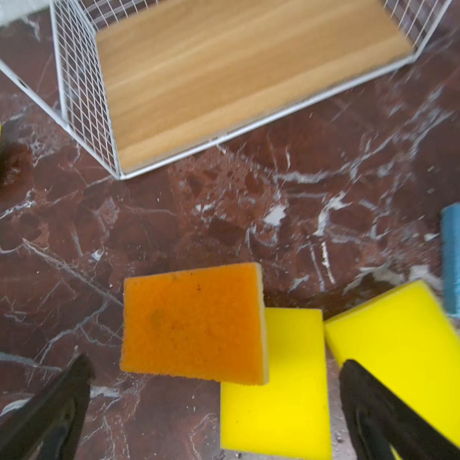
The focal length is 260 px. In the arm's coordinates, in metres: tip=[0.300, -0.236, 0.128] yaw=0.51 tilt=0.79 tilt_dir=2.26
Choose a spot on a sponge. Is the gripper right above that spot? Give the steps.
Sponge: pixel (193, 324)
Where the gripper would land: (231, 353)
Gap right in the image ≈ -0.027 m
Gap up in the image ≈ 0.015 m
Image right, in the arm's axes = (cos(yaw), sin(yaw)) = (cos(0.51), sin(0.51)) = (0.873, 0.488)
Image up, in the arm's axes = (-sin(yaw), cos(yaw)) = (-0.488, 0.873)
Move = gap right × image right + gap up × image up = -0.027 × (0.873, 0.488) + 0.015 × (-0.488, 0.873) = (-0.031, 0.000) m
Goal = tip + move = (0.300, -0.236) + (-0.031, 0.000) = (0.269, -0.236) m
Distance to move = √((-0.031)² + 0.000²) = 0.031 m
Lined up (within 0.02 m)? 0.031 ≥ 0.02, so no
